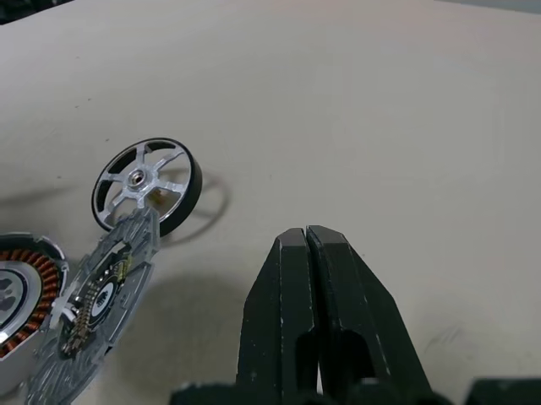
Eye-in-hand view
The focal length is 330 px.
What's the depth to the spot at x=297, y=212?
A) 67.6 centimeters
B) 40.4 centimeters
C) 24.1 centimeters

C

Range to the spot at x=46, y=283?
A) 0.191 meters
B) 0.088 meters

A

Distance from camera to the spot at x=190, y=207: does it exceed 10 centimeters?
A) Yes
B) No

A

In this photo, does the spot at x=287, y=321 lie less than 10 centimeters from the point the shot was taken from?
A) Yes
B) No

A

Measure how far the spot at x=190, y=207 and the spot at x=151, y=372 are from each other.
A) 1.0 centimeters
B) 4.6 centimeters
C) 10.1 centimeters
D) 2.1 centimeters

C

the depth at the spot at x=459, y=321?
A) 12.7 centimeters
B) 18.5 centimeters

B

